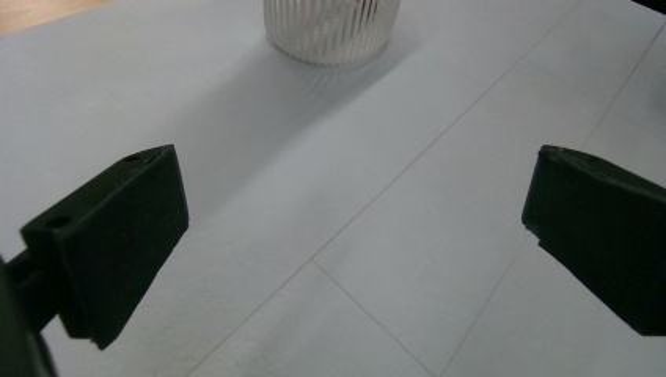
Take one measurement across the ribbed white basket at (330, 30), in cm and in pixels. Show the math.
Real size ~ 10.9 cm
Edge pixels: (267, 32), (391, 32)
Apparent size = 391 - 267 = 124 px
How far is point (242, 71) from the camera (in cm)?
28.2
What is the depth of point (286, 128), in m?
0.256
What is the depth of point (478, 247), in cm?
22.2
